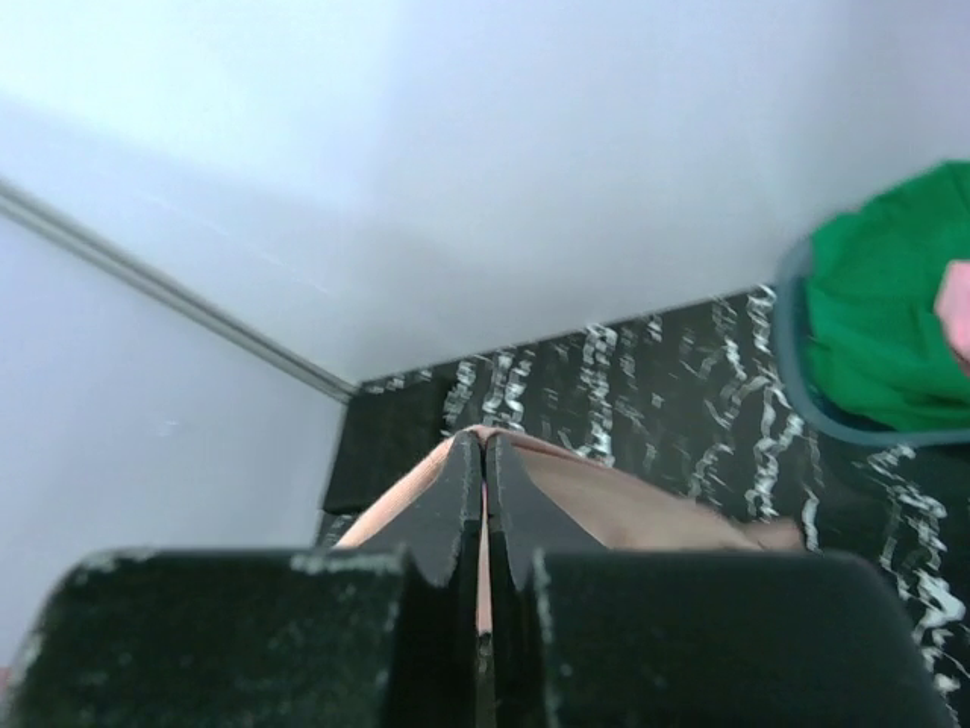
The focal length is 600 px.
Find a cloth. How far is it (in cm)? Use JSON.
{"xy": [884, 363], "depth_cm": 51.5}
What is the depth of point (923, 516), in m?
0.510
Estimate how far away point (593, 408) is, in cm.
77.6
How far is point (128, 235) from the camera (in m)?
0.807
